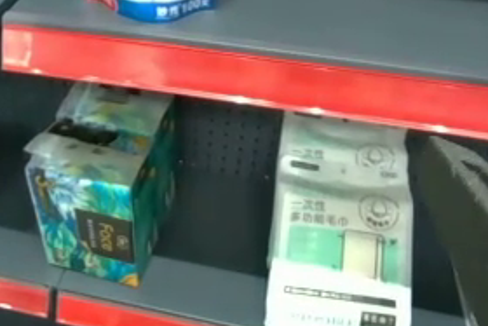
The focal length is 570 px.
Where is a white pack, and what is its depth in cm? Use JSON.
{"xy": [340, 246], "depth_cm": 71.6}
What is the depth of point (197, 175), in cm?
88.5
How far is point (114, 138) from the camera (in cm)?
68.7
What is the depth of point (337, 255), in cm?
71.3
